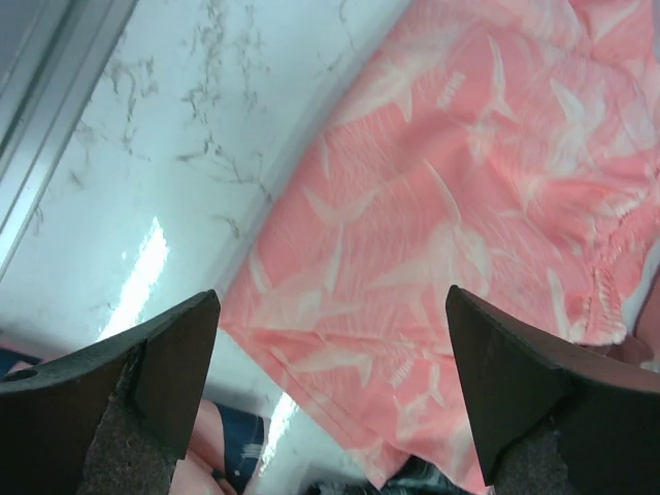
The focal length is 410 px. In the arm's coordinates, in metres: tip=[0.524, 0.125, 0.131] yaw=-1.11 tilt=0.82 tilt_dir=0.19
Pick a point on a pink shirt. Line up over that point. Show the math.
Pink shirt: at (464, 186)
Going straight down, the gripper lands at: (288, 264)
Gap right in the image ≈ 0.113 m
Gap up in the image ≈ 0.048 m
Image right, in the arm's axes = (cos(yaw), sin(yaw)) = (cos(-1.11), sin(-1.11)) = (0.445, -0.896)
Image up, in the arm's axes = (-sin(yaw), cos(yaw)) = (0.896, 0.445)
Move = gap right × image right + gap up × image up = 0.113 × (0.445, -0.896) + 0.048 × (0.896, 0.445) = (0.093, -0.080) m
Goal = tip + move = (0.524, 0.125) + (0.093, -0.080) = (0.617, 0.045) m
Distance to move = √(0.093² + (-0.080)²) = 0.123 m
Lined up before moving (within 0.02 m)? 0.123 ≥ 0.02, so no
